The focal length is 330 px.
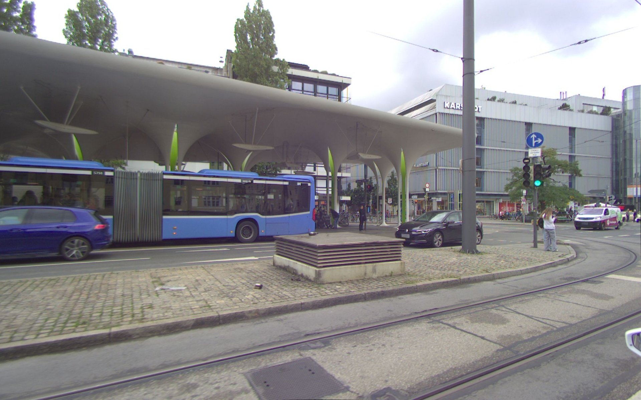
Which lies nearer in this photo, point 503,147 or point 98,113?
point 98,113

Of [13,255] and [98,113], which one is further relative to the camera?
[98,113]

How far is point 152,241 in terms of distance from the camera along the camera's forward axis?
13.0 metres

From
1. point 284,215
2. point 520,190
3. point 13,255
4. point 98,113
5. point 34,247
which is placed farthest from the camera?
point 520,190

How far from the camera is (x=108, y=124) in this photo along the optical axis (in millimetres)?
21141

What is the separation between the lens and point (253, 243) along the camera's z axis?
1281cm

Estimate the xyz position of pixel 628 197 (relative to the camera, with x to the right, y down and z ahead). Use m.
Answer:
(61.19, -0.94, 65.75)

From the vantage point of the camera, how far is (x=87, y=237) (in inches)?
351

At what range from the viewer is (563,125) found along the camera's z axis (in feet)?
216

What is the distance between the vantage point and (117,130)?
73.4 ft

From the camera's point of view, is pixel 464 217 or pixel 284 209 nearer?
pixel 464 217

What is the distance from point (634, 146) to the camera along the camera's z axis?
215ft

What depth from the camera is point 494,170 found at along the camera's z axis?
199ft

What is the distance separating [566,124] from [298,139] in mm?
65205

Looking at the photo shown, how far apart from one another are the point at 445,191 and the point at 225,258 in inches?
2186

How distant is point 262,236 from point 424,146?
15.0 meters

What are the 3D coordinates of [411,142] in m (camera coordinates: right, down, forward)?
(6.42, -4.19, 23.95)

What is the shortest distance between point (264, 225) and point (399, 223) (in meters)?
14.6

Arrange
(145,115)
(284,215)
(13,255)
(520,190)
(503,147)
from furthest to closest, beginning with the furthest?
(503,147) → (520,190) → (145,115) → (284,215) → (13,255)

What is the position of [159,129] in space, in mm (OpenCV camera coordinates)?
(-8796, -3763, 17632)

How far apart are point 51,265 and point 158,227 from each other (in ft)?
16.9

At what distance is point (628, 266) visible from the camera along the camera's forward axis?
26.8 feet

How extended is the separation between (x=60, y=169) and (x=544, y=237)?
670 inches
